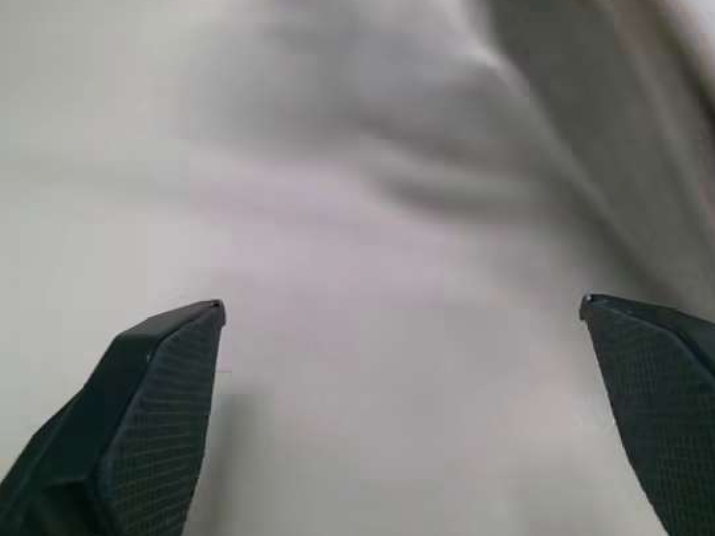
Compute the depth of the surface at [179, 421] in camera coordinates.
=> ~7.6 cm
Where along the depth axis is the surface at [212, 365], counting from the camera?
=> ~9.4 cm
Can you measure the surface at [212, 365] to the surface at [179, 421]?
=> ~1.9 cm
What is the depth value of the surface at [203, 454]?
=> ~8.8 cm
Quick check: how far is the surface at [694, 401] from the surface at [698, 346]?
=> ~0.7 cm
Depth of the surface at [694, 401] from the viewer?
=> ~6.8 cm
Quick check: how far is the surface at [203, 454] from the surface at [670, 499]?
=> ~7.2 cm
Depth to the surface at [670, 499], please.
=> ~7.2 cm
